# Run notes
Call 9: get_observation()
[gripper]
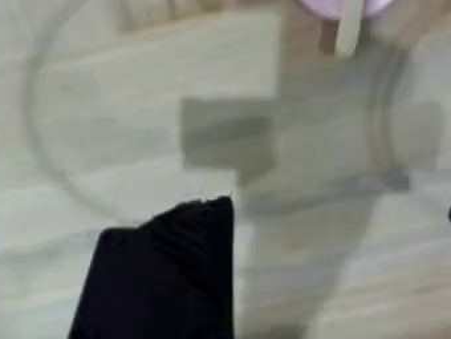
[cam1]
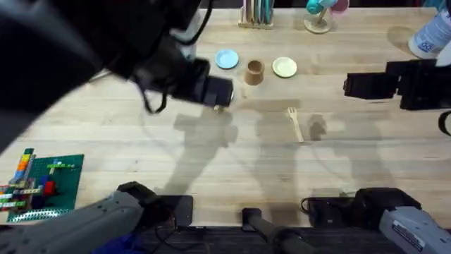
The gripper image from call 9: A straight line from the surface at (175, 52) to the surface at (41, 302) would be 23.2cm long.
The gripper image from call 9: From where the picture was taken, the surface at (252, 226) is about 37.9cm away.
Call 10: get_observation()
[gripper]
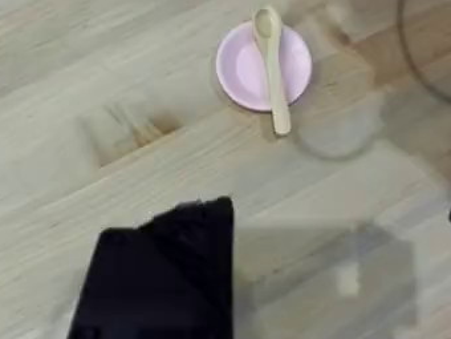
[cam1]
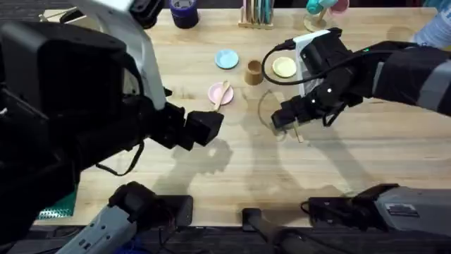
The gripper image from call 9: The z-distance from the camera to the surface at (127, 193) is 37.2cm.
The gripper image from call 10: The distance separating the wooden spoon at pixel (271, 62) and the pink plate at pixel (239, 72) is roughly 2.9cm.
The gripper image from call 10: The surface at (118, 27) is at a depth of 41.9cm.
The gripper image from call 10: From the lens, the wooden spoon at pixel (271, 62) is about 39.6cm away.
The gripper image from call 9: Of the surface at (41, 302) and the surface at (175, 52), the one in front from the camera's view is the surface at (175, 52).
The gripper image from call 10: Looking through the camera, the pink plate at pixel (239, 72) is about 40.8cm away.
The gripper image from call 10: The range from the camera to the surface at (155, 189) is 39.3cm.
